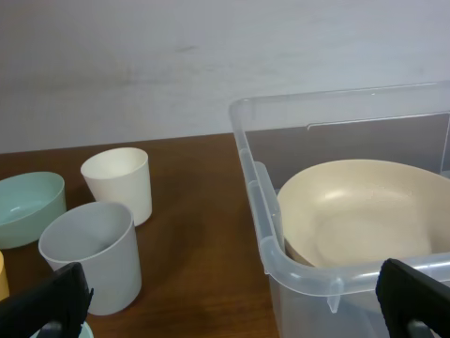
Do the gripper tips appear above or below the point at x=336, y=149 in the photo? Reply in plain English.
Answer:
The gripper tips appear below the point at x=336, y=149 in the photo.
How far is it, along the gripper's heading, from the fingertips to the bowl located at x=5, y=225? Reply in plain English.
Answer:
198 mm along the approach axis.
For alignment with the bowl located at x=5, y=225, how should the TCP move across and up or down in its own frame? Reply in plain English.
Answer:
It's 253 mm left and 128 mm down.
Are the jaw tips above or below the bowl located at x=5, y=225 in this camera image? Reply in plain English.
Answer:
The jaw tips appear below the bowl located at x=5, y=225 in the camera image.
